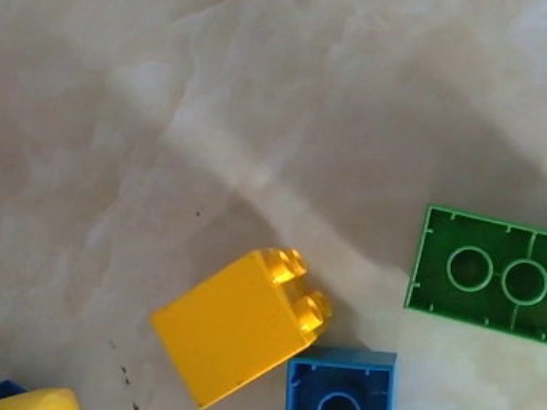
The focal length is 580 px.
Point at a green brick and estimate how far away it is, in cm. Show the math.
Pixel: (496, 275)
Edge pixels: (515, 334), (540, 229)
Apparent span = √((540 − 515)² + (334 − 229)²) = 108 px
Actual span ≈ 3.1 cm
Depth = focal length × actual span ÷ apparent span = 580 × 3.1 ÷ 108 = 16.6 cm
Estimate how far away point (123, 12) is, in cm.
20.8
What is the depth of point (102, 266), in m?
0.205
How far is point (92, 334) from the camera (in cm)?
20.4
